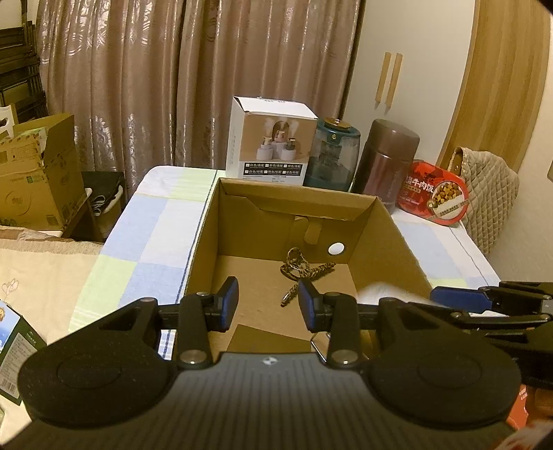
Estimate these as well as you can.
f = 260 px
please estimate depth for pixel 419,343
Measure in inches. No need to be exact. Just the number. 2
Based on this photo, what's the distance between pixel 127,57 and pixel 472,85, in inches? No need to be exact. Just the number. 58
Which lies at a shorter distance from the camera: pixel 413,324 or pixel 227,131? pixel 413,324
